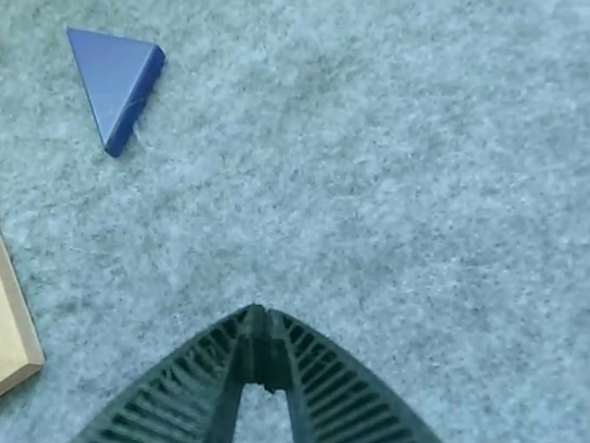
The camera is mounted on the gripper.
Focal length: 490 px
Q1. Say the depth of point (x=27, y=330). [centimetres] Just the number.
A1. 17.2

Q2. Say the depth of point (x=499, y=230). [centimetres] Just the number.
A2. 14.9

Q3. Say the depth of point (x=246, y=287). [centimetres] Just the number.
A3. 16.1

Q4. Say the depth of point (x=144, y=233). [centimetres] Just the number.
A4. 17.7

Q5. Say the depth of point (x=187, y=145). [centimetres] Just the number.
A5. 18.5

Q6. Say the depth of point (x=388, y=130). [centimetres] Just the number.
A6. 16.8

